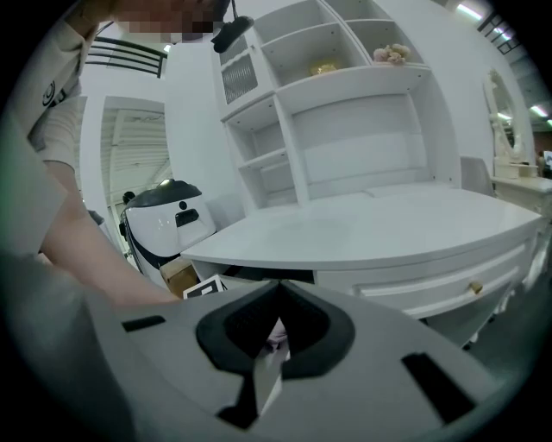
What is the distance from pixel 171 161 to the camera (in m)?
1.182

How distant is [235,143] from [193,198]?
17.95 inches

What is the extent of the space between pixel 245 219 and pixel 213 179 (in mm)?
647

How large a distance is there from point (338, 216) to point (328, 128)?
0.535 metres

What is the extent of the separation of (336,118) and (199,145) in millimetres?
1075

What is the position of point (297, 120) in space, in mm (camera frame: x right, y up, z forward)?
(110, 546, 620)

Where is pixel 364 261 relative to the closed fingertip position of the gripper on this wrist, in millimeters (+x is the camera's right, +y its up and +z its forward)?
(122, -4, 45)

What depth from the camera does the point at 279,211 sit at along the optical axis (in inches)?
22.99

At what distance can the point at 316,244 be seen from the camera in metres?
0.226

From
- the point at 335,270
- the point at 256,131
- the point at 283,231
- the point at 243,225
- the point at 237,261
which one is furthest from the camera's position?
the point at 256,131

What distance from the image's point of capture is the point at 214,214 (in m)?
1.119

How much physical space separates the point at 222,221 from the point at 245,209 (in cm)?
56.5

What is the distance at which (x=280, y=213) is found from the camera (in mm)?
536

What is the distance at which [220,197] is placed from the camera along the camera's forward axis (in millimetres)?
1024

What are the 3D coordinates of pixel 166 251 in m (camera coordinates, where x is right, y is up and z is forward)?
(-0.594, -0.176, 0.562)

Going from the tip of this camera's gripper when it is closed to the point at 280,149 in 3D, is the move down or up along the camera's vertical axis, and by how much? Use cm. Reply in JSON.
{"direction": "up", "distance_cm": 32.6}

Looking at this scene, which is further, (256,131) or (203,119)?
(203,119)

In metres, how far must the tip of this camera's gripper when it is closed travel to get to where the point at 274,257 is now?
0.111

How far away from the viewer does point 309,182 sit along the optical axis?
710 millimetres

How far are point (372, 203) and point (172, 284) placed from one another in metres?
0.753

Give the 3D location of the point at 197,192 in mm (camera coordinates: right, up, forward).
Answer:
(-561, 181, 821)

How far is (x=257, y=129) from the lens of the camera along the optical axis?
693 millimetres

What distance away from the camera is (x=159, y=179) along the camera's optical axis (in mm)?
3421

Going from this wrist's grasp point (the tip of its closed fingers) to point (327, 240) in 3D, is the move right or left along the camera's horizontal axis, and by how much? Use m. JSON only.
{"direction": "right", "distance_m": 0.098}

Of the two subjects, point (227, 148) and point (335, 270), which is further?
point (227, 148)

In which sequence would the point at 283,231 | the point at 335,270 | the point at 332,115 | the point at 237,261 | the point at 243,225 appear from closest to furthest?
the point at 335,270 < the point at 237,261 < the point at 283,231 < the point at 243,225 < the point at 332,115

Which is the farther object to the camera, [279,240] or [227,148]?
[227,148]
